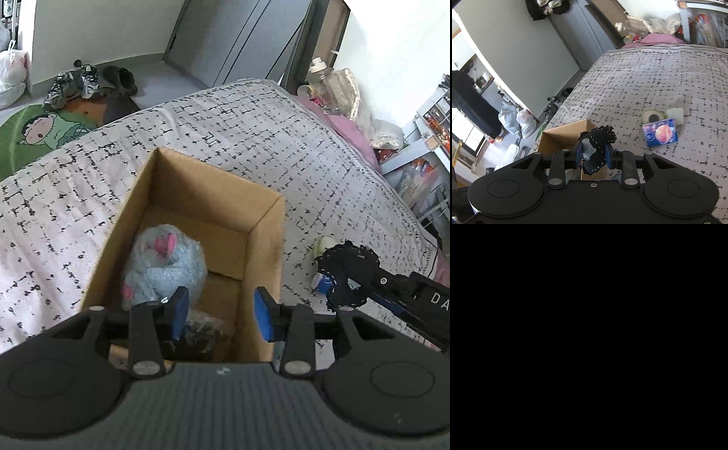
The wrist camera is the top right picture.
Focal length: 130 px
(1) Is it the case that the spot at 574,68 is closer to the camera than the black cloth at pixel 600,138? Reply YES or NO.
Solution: NO
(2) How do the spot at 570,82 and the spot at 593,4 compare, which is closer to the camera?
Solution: the spot at 593,4
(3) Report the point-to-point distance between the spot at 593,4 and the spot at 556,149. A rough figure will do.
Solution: about 0.86m
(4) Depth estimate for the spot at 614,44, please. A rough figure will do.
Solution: about 0.76m
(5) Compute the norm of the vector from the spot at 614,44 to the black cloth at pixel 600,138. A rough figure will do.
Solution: about 0.80m
